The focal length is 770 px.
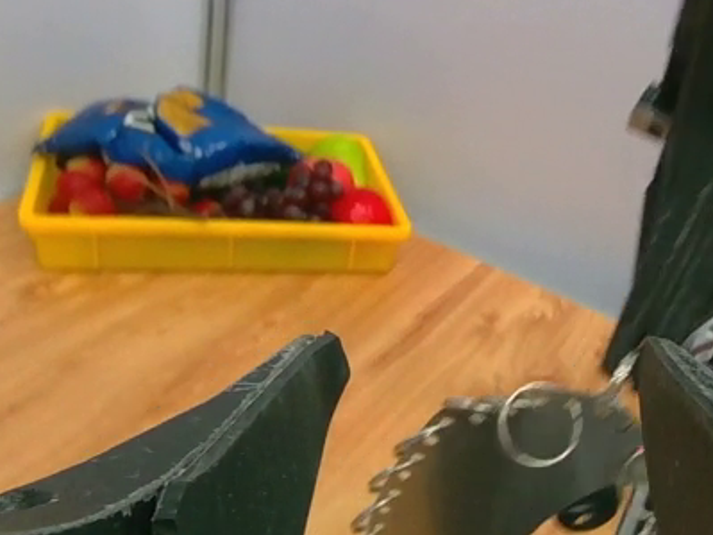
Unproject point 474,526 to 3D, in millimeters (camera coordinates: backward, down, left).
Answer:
(-240, 81, -37)

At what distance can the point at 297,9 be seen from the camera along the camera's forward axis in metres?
1.012

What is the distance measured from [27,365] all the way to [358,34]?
0.546 m

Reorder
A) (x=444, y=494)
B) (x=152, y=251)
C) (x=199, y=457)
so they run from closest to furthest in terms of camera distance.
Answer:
(x=199, y=457) → (x=444, y=494) → (x=152, y=251)

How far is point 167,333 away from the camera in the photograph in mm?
737

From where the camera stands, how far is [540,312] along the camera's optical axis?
85.0cm

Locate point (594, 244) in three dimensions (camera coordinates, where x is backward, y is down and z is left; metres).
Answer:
(-0.905, -0.028, -0.289)

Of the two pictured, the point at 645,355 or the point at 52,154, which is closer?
the point at 645,355

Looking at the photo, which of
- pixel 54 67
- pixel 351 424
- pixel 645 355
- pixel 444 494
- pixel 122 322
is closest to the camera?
pixel 645 355

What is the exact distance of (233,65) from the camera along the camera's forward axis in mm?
1104

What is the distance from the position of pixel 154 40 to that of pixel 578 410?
36.22 inches

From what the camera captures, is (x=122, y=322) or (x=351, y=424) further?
(x=122, y=322)

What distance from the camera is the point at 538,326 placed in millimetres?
826

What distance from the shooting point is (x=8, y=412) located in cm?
63.4

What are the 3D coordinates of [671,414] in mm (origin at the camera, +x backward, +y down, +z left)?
(-117, 24, -50)

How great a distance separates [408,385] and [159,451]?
631 mm

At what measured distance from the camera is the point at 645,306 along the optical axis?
20.0 cm

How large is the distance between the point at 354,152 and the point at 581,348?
383 mm

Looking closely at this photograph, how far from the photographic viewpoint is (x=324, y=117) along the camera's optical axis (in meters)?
1.056

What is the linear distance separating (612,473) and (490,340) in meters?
0.568

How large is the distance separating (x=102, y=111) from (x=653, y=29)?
587 mm

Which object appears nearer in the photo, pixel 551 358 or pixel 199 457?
pixel 199 457

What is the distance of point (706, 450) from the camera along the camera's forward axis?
0.322ft
